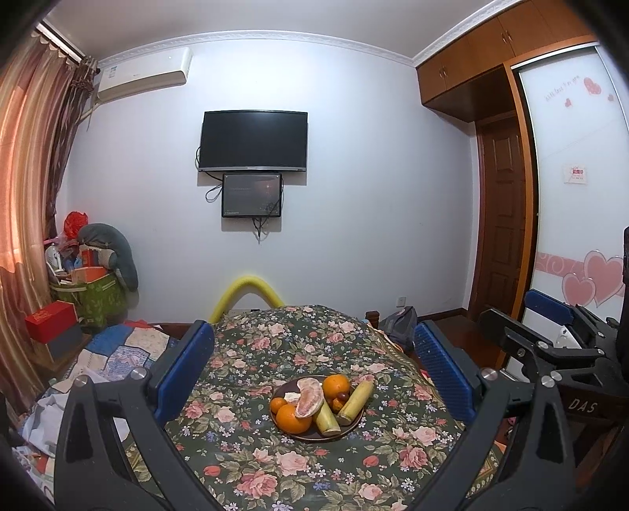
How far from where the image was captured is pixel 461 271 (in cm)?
211.6

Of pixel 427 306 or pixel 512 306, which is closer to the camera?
pixel 512 306

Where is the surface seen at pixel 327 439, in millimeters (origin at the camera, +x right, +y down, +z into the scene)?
(23, 335, 340)

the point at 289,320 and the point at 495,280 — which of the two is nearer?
the point at 289,320

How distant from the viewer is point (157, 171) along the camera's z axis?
1365 mm

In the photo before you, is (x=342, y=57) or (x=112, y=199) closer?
(x=112, y=199)

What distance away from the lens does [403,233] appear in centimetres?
187.0

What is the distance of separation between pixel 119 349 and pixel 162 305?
84.5 cm

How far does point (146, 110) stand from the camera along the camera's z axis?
1.250 meters

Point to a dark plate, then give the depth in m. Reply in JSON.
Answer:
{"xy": [348, 426], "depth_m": 0.374}

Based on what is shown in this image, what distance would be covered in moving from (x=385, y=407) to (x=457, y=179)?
218.0 cm

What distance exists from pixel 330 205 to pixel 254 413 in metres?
1.469

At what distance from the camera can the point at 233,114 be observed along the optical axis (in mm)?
1364

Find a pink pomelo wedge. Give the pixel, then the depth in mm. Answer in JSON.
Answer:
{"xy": [311, 399], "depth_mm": 380}

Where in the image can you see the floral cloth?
[315, 472]

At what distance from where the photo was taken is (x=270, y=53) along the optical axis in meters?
1.382

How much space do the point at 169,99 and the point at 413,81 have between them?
6.800 ft

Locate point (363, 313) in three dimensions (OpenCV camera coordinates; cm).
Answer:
(39.4, 48.9, 190.5)

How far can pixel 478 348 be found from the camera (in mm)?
1580

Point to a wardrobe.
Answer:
(570,197)

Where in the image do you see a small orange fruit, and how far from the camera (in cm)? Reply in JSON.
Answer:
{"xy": [277, 405], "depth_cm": 40.1}

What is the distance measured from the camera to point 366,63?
5.101 ft

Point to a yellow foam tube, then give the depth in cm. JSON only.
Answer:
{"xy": [252, 283], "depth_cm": 162.3}
